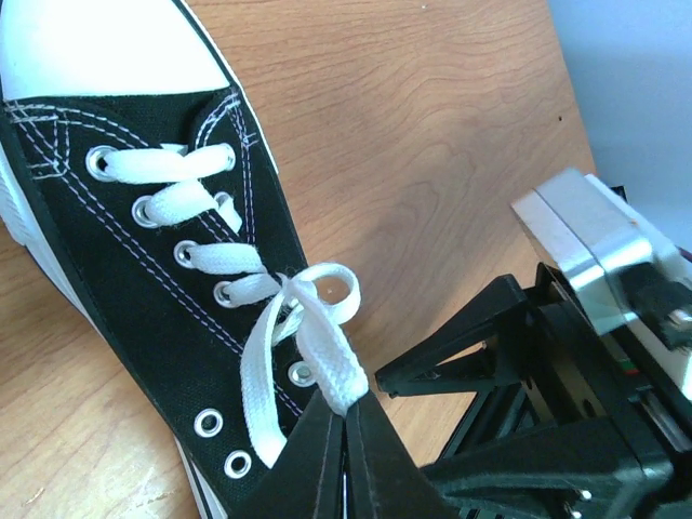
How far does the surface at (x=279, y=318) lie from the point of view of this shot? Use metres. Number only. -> 0.133
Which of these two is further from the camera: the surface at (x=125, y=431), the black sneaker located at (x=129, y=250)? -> surface at (x=125, y=431)
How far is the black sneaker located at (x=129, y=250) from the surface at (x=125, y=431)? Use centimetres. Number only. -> 6.8
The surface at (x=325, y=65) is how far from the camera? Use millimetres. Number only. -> 231
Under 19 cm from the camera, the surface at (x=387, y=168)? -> No.
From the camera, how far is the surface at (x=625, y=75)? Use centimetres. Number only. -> 51.6
